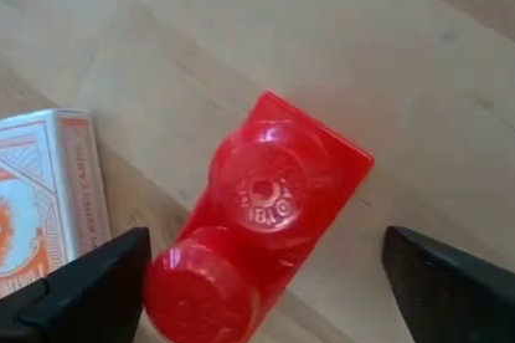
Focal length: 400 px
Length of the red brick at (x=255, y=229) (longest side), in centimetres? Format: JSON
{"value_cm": 6.2}
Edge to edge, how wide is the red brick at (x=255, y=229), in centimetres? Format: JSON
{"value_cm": 3.0}
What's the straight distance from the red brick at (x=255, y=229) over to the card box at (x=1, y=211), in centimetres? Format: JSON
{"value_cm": 8.9}
